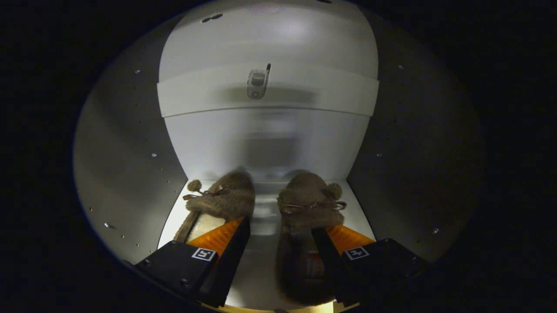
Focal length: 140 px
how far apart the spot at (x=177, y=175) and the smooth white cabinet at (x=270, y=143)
about 20.3 centimetres
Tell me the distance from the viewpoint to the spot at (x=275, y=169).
about 25.5 centimetres
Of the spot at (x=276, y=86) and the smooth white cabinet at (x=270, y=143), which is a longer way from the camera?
the smooth white cabinet at (x=270, y=143)
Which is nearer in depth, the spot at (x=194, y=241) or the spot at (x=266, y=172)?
the spot at (x=194, y=241)
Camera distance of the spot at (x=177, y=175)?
about 23.0 centimetres
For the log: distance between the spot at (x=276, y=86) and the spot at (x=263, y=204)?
about 20.5 centimetres
